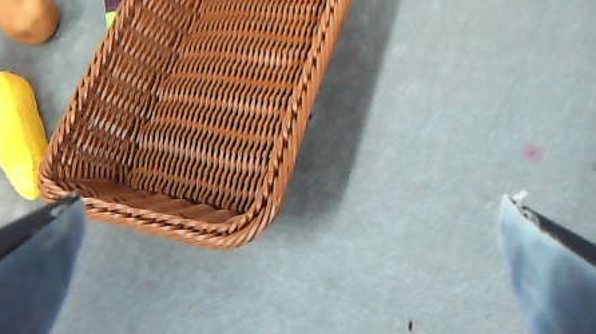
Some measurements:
end effector tip to the reddish-brown woven wicker basket @ [178, 135] distance (cm): 34.3
